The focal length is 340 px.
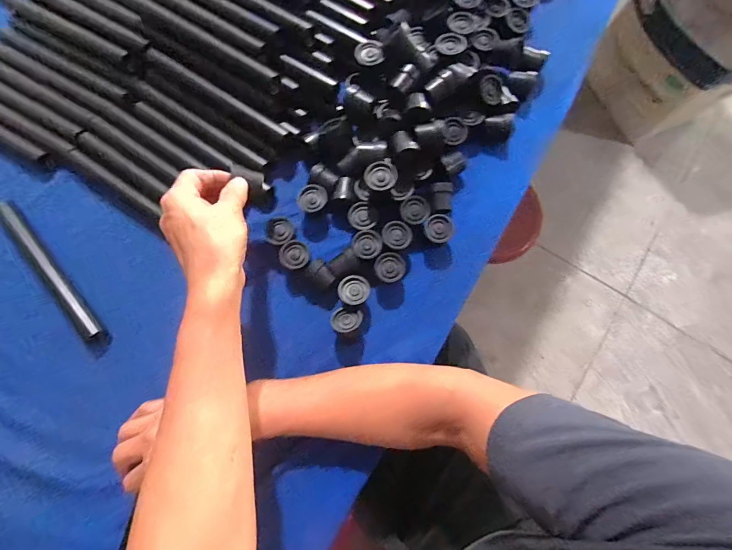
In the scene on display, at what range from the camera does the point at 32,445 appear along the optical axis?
15.26 inches

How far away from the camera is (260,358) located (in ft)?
1.365

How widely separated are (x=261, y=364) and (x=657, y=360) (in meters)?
1.264

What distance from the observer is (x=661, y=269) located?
3.711 feet

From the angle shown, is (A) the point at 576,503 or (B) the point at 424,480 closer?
(A) the point at 576,503

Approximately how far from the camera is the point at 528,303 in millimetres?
1126

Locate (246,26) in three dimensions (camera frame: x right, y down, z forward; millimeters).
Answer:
(-149, -310, 423)

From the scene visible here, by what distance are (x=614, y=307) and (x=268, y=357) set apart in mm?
1191

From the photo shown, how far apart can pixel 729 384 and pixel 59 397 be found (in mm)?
1666

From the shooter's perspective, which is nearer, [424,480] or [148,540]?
[148,540]

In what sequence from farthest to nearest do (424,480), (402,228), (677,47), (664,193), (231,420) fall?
(664,193) > (677,47) > (424,480) > (402,228) > (231,420)

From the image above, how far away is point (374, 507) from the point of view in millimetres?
509

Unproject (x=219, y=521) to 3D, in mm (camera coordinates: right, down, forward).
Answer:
(-102, 170, 235)

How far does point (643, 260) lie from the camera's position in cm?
112.9

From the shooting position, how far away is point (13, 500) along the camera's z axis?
1.214 feet

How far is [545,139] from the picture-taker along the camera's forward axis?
1.544 ft

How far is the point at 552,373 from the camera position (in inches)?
42.15

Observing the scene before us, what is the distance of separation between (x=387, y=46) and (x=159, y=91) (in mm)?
306

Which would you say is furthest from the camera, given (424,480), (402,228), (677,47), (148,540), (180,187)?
(677,47)

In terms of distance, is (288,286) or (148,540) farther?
(288,286)

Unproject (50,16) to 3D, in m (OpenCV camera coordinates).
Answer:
(-0.431, -0.352, 0.463)

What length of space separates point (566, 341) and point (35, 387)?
1.258m

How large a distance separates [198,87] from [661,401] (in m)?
1.436
